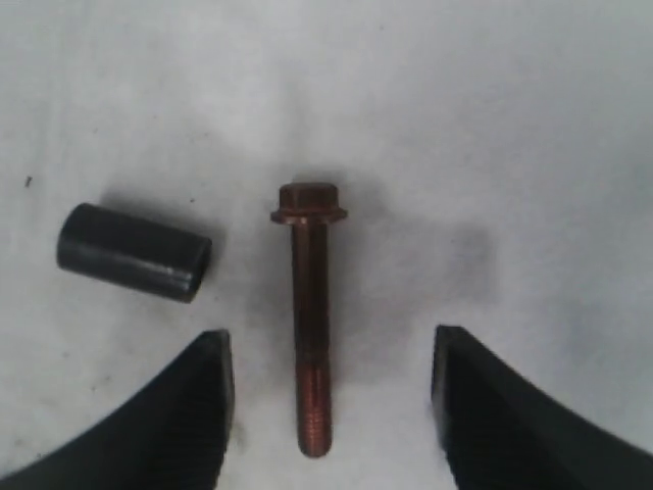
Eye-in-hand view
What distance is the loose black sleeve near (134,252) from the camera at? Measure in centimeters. 12.6 cm
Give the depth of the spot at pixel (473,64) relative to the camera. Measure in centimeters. 13.9 cm
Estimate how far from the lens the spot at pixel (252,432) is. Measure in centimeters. 14.2 cm
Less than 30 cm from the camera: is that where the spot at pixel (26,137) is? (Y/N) Y
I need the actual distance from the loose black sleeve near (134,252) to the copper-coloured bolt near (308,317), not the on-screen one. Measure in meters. 0.047 m
